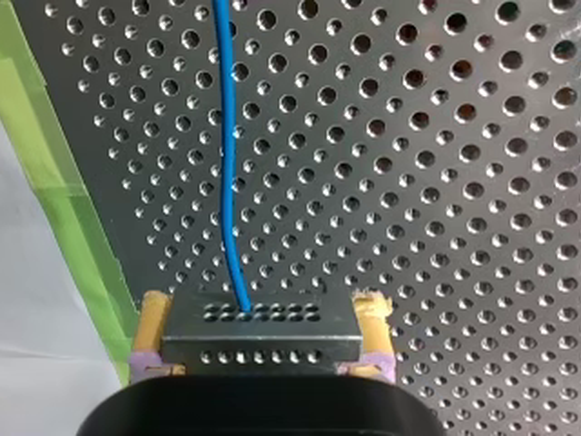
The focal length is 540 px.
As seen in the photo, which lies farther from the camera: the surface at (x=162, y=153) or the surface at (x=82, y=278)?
the surface at (x=82, y=278)
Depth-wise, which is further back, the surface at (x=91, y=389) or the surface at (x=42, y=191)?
the surface at (x=91, y=389)
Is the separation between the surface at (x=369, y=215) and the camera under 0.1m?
no
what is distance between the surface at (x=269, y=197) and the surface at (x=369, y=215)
approx. 0.056m
